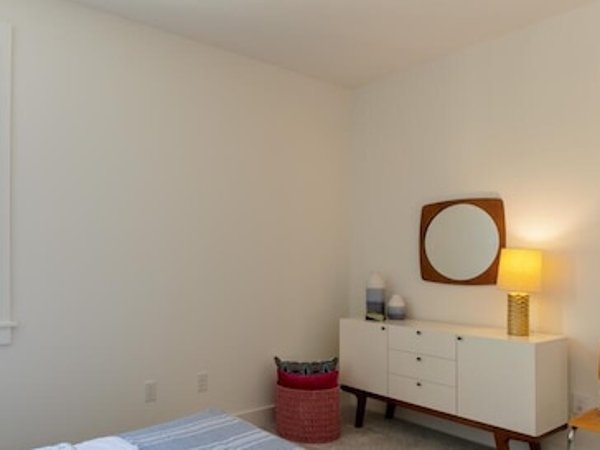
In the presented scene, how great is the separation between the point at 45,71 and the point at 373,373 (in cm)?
278

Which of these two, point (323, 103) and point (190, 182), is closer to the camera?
point (190, 182)

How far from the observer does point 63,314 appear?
8.17 ft

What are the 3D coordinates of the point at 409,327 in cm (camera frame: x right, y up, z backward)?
(68, -67, -331)

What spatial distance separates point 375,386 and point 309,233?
3.99 feet

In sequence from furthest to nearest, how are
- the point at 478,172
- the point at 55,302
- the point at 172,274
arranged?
the point at 478,172
the point at 172,274
the point at 55,302

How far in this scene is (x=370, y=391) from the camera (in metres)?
3.46

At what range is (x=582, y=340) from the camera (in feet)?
10.0

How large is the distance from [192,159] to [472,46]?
1999 millimetres

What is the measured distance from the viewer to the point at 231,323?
10.9 feet

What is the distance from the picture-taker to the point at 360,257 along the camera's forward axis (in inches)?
163

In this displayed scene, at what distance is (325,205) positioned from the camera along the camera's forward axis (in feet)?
13.2

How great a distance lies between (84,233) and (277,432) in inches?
73.9

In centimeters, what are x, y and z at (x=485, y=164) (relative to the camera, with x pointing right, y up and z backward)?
(117, 38, -352)

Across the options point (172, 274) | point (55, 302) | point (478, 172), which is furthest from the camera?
point (478, 172)

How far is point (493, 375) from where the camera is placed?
2901 millimetres

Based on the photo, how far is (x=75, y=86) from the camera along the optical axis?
261 centimetres

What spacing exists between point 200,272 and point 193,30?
1.52 metres

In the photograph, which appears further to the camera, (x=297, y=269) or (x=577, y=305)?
(x=297, y=269)

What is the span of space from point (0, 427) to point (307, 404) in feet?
6.01

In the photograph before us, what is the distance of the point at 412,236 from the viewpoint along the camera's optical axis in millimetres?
3845

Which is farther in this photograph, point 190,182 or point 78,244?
point 190,182

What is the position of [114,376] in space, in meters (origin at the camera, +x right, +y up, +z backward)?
(-1.08, -0.89, -2.67)
